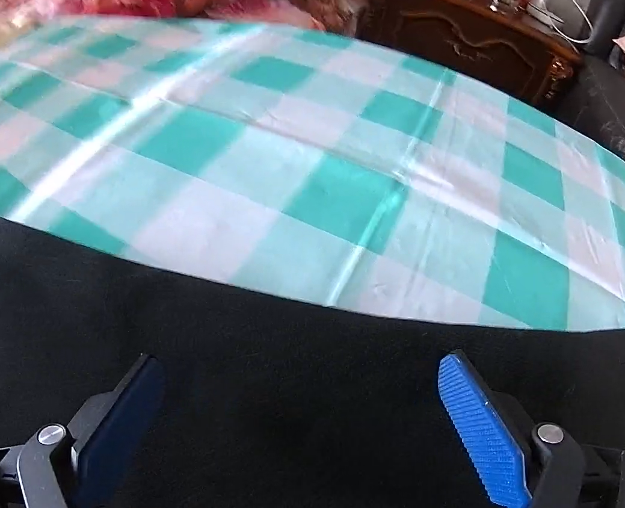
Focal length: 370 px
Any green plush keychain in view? no
Locate the dark wooden nightstand and estimate the distance from the camera (inches). (471, 27), 27.2 inches
